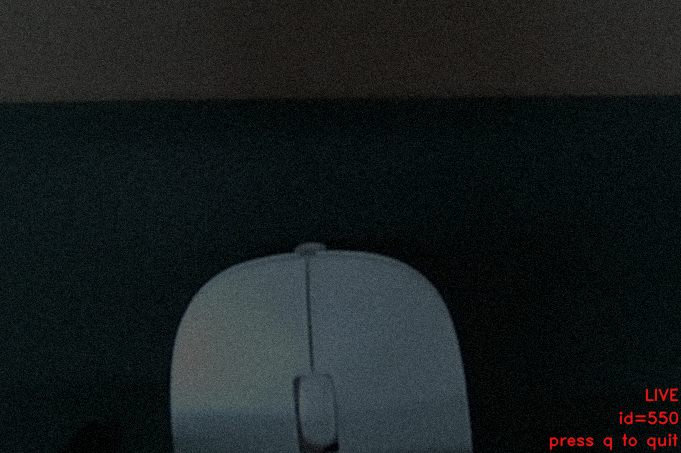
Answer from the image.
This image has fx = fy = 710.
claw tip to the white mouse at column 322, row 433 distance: 3.3 centimeters
